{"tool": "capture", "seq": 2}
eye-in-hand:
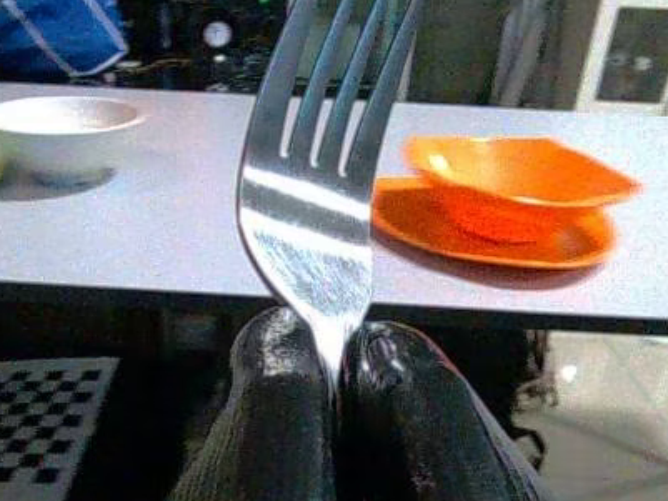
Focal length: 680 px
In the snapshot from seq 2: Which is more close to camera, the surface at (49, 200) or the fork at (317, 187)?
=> The fork at (317, 187) is in front.
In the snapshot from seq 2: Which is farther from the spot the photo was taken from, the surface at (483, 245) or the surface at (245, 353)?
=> the surface at (483, 245)
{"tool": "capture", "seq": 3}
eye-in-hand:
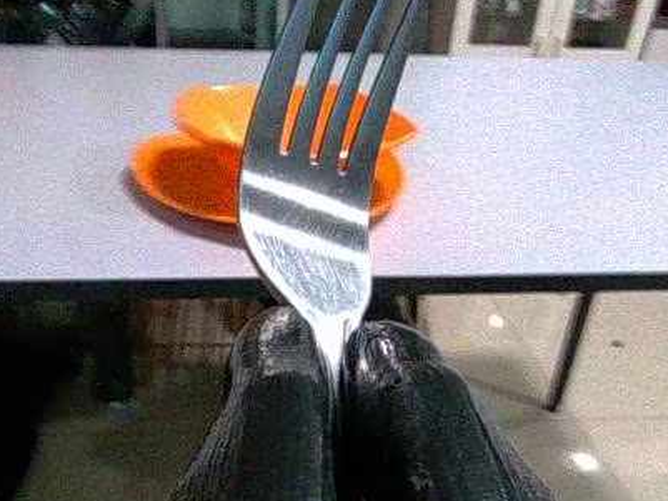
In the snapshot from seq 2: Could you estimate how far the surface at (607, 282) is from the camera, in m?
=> The surface at (607, 282) sits about 0.505 m away.
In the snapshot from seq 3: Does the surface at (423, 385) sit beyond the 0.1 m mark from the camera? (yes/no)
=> No
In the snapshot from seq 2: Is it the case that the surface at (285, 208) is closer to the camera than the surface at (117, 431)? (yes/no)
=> Yes
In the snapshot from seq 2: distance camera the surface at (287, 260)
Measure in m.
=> About 0.108 m from the camera.
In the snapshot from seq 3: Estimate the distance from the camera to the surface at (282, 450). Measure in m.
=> Maybe 0.063 m.
